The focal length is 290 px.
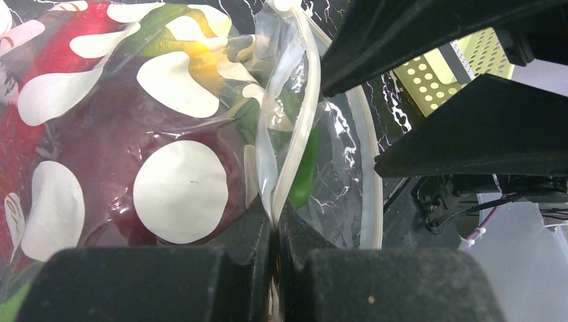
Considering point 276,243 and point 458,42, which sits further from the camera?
point 458,42

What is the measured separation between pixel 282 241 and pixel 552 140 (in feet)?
0.365

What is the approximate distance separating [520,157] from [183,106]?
5.25 inches

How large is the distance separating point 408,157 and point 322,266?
140 mm

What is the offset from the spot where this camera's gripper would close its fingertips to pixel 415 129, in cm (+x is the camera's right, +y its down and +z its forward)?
(8.0, -3.7, 1.3)

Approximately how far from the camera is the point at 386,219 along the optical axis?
1.110 feet

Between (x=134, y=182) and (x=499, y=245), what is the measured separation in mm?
574

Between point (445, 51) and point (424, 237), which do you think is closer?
point (445, 51)

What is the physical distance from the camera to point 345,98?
32.5cm

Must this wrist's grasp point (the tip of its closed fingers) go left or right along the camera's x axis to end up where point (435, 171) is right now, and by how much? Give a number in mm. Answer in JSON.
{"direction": "right", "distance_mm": 80}

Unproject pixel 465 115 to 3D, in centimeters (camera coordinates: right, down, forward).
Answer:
(9.4, -2.5, 14.4)

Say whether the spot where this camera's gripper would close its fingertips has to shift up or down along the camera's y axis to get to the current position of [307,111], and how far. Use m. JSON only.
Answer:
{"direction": "up", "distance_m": 0.038}

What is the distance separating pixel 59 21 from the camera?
0.128 meters

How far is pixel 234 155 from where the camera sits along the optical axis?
101mm

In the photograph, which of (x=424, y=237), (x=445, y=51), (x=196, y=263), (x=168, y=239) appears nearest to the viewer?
(x=196, y=263)

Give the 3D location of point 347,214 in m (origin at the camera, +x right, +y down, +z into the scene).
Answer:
(0.071, 0.052, 0.301)

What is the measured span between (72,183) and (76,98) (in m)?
0.031

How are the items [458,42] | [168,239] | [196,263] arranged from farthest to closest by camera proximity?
[458,42] > [168,239] > [196,263]

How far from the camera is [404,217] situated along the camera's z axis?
35.5 centimetres

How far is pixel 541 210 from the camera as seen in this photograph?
0.588m

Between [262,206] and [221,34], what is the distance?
8.0cm

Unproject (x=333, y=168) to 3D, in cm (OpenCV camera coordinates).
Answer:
(5.6, 0.4, 30.0)

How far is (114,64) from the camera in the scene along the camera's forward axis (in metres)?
0.105

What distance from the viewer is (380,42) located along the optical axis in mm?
98

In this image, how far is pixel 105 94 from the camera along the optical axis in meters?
0.099

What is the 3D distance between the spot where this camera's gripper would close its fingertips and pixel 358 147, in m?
0.200

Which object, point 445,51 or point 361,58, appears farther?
point 445,51
